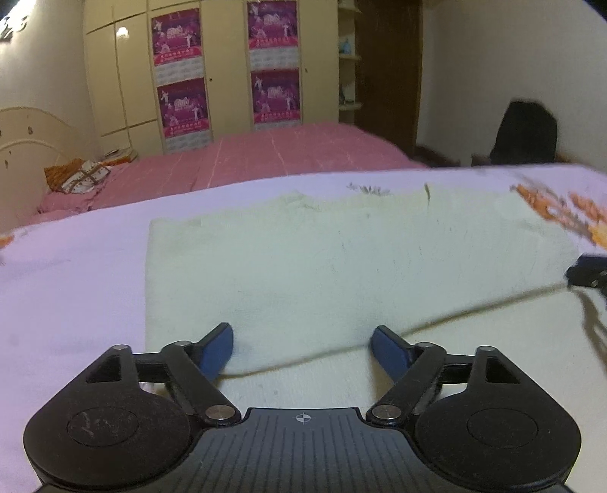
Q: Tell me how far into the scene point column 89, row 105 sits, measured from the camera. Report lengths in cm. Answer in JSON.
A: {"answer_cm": 152}
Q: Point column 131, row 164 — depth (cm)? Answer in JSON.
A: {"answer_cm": 160}
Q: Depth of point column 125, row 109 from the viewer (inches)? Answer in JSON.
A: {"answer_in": 67}
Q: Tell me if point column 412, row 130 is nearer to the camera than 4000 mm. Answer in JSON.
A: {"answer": true}
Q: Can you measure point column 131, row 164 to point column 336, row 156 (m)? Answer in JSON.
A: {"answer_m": 1.43}
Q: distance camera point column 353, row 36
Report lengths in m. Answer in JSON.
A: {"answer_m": 2.09}
